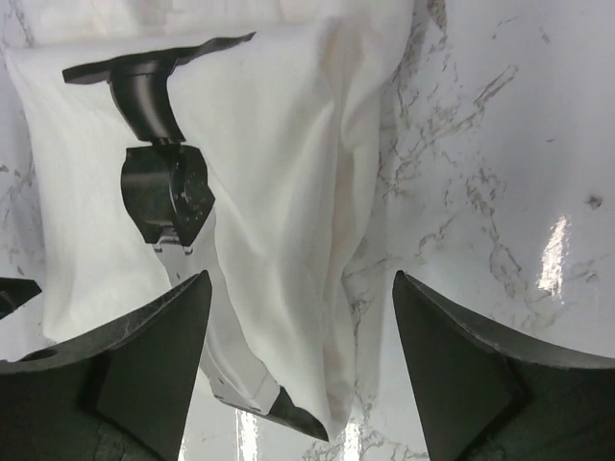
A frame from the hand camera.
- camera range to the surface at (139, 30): 22.3 cm.
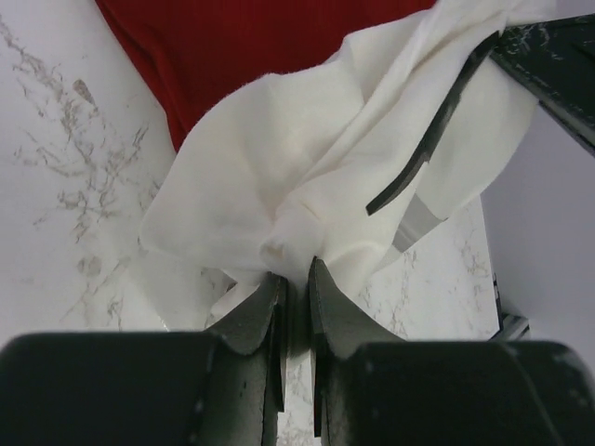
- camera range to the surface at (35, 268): 20.7 cm.
